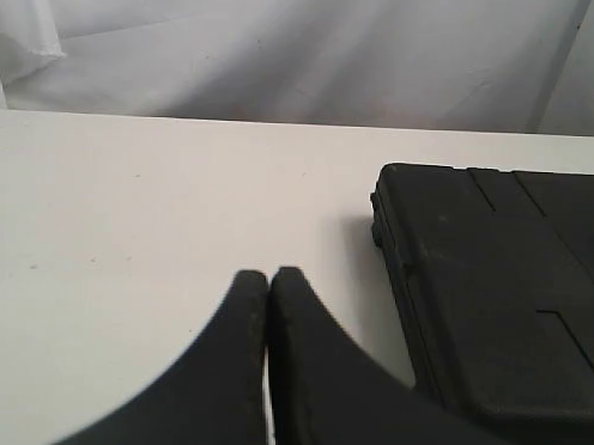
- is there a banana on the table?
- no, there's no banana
- Which sits in front relative to the camera, the spot at pixel 363,329 or the spot at pixel 41,86?
- The spot at pixel 363,329.
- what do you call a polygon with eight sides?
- a polygon with eight sides is called an octagon.
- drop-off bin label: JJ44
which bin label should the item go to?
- bin JJ44
- distance camera the case at 517,300
Use centimeters.
- 34.4 centimetres.
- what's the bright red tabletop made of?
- the tabletop is white, not red; can't tell the material
- For this image, determine the depth of the spot at pixel 226,117. Use centimeters.
- 82.5 centimetres.
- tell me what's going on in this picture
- a dark, hard-looking case sits on the right side of a pale tabletop, with the rest of the surface mostly bare. the dark gripper fingers reach in from the bottom, and a greyish sheet hangs behind the table.
